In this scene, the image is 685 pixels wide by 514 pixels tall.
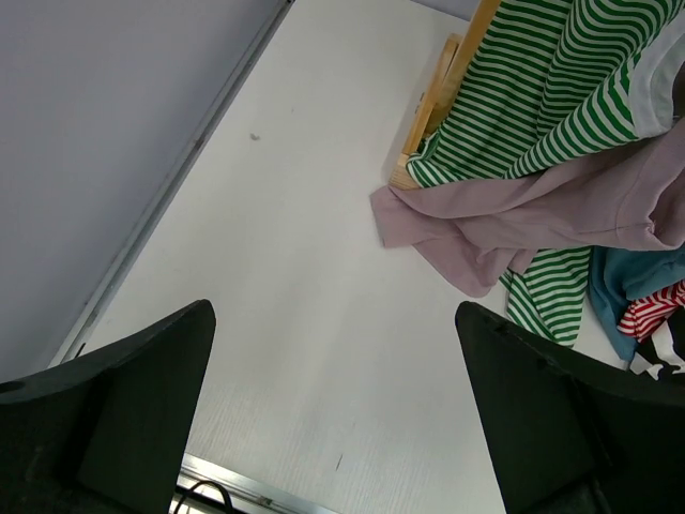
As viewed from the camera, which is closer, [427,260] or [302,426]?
[302,426]

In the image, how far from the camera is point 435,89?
1.672 ft

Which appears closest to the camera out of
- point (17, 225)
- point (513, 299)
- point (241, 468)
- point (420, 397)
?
point (17, 225)

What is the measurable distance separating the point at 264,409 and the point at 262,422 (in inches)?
0.48

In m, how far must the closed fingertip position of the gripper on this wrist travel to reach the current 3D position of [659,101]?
0.263

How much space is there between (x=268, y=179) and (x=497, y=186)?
10.53 inches

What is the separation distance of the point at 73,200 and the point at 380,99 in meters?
0.398

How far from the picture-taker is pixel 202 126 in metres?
0.553

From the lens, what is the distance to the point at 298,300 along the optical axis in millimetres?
464

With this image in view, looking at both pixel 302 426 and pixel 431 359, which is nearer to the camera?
pixel 302 426

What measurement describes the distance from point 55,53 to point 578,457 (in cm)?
42.1

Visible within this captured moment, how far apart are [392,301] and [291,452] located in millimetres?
189

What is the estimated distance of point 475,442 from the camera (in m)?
0.427

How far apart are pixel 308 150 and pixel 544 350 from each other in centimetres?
47.6

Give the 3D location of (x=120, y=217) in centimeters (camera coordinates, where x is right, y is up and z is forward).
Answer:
(-26.2, 5.0, 48.5)

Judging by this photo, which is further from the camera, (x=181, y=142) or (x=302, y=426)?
(x=181, y=142)

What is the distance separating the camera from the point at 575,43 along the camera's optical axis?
36.5 centimetres

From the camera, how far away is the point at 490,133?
50.2 centimetres

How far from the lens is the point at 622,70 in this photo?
27.3 centimetres

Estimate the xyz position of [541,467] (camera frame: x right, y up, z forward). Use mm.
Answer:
(44, -46, 92)

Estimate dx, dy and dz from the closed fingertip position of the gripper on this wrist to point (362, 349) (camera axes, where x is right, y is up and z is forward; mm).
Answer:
(22, -76, 302)

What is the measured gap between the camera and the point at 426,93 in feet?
1.726

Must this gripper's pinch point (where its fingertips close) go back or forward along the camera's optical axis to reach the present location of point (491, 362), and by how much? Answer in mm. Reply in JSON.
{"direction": "back", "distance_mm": 28}

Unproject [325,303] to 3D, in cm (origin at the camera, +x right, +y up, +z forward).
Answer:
(-2.0, -4.7, 46.5)

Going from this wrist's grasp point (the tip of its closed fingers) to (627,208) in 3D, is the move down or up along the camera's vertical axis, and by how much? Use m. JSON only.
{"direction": "up", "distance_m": 0.058}

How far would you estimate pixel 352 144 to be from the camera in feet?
1.796

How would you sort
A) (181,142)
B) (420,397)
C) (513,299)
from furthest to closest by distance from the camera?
(181,142) → (513,299) → (420,397)
